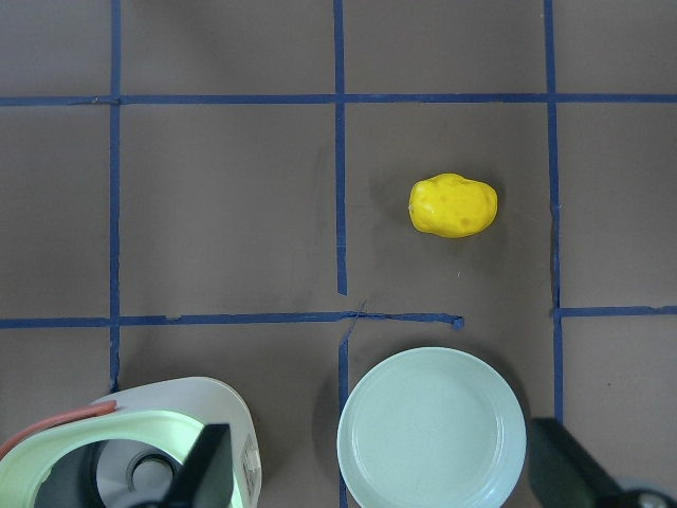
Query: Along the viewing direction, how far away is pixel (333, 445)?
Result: 53.4 centimeters
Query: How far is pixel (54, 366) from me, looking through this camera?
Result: 52.4 centimeters
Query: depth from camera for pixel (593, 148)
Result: 54.9 centimeters
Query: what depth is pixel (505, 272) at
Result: 54.3 centimeters
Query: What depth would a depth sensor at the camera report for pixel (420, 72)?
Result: 54.3 centimeters
